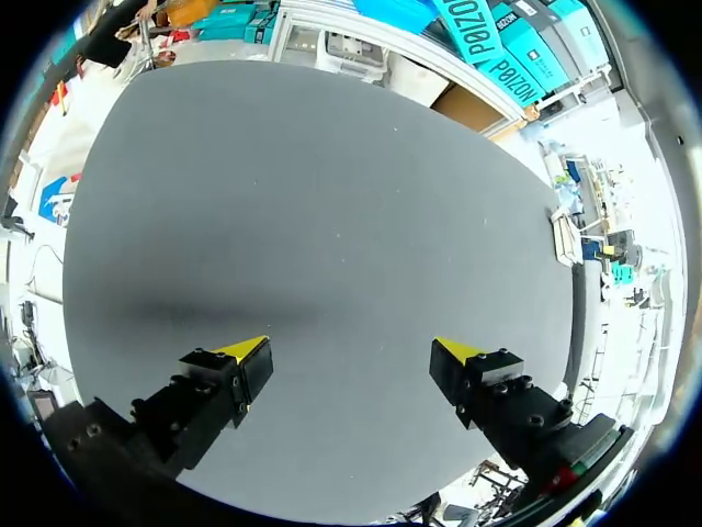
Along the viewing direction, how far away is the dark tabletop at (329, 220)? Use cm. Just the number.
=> 22.5
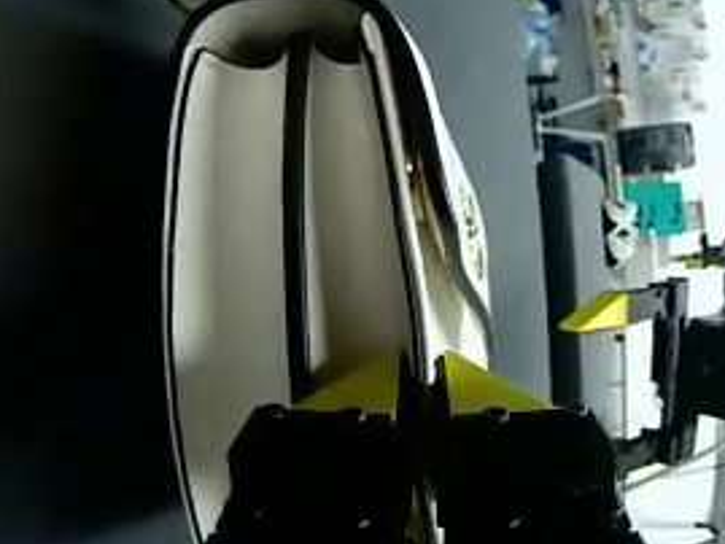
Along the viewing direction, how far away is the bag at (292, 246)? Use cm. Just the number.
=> 12.6
